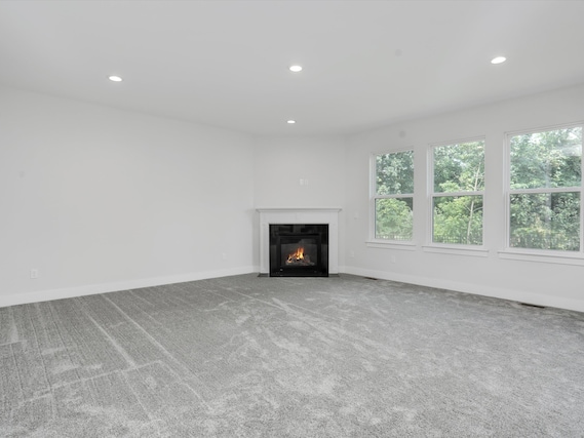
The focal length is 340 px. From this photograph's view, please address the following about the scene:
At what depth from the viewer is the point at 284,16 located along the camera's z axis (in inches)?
102

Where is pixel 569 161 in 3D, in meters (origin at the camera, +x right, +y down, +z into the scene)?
(3.32, -0.69, 3.99)

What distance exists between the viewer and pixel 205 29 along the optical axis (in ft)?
9.09

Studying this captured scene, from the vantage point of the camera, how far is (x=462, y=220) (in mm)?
4902

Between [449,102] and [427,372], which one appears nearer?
[427,372]

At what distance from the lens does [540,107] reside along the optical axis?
13.5ft

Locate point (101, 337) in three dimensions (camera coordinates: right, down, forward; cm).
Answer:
(-168, 105, 300)

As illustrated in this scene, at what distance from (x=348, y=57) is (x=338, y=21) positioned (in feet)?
2.06

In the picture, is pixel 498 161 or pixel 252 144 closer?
pixel 498 161

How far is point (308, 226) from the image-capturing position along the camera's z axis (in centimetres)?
618

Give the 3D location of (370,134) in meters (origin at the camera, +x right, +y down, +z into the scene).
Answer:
(1.41, -1.51, 6.05)

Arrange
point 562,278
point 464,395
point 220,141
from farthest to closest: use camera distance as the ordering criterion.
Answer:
point 220,141
point 562,278
point 464,395

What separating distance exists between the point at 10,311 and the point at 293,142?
15.8 feet

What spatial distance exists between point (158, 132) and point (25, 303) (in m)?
2.87

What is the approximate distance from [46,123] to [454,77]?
4939 millimetres

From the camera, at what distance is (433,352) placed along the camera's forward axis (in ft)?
8.77

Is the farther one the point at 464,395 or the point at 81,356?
the point at 81,356

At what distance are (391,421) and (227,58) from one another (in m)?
3.23

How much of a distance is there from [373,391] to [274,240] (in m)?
4.24

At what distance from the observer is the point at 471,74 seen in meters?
3.60

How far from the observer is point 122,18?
2626mm

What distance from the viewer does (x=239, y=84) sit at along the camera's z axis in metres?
3.92

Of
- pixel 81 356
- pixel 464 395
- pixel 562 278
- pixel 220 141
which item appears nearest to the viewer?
pixel 464 395
